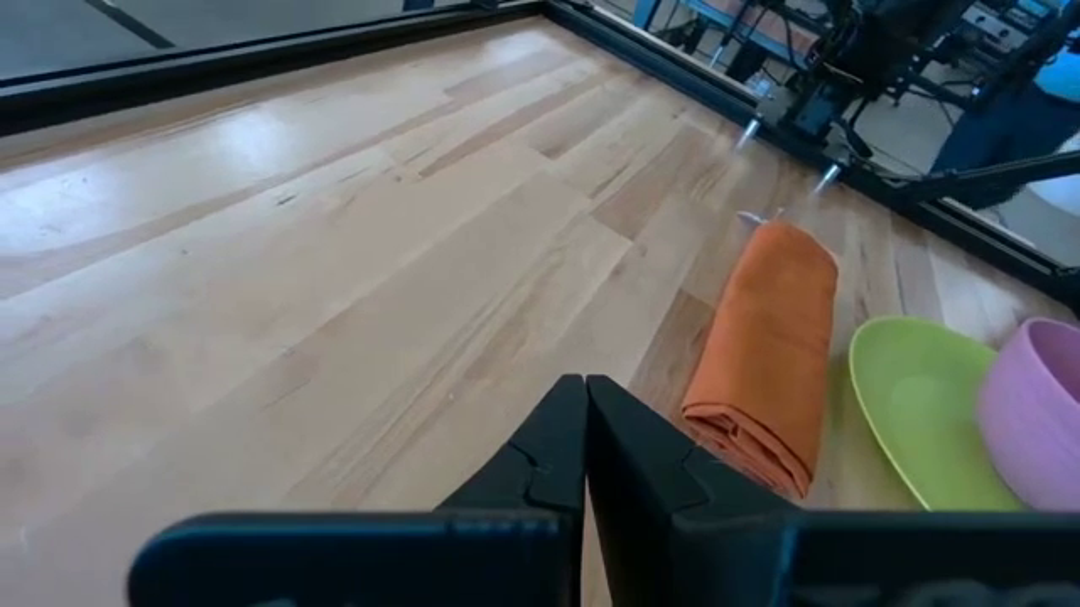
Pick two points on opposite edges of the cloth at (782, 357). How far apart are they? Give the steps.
Actual span ≈ 7.7 cm
Opposite edges: (707, 330), (826, 373)
Apparent span = √((826 − 707)² + (373 − 330)²) = 127 px
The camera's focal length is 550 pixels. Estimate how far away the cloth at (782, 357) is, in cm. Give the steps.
Depth = focal length × actual span / apparent span = 550 × 7.7 / 127 = 33.3 cm
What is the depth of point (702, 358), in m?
0.315
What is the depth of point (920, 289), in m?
0.523
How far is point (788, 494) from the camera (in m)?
0.266
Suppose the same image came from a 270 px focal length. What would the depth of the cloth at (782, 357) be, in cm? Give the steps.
Depth = focal length × actual span / apparent span = 270 × 7.7 / 127 = 16.4 cm
